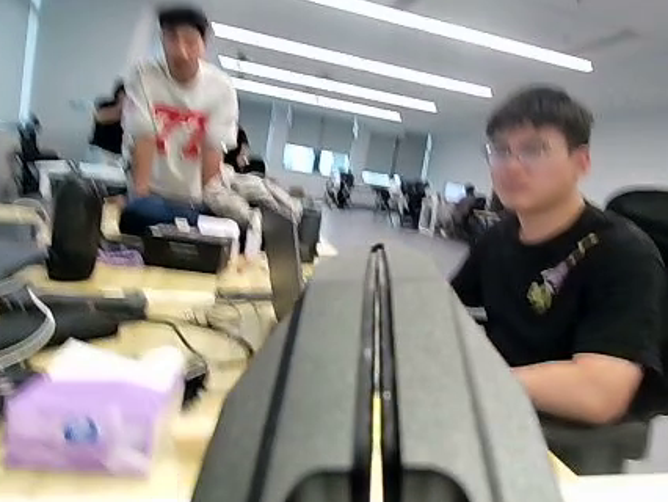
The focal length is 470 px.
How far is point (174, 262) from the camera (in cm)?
115.7
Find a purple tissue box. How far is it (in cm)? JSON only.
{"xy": [80, 425], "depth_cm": 40.8}
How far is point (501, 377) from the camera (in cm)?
6.4
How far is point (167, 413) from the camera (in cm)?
46.5
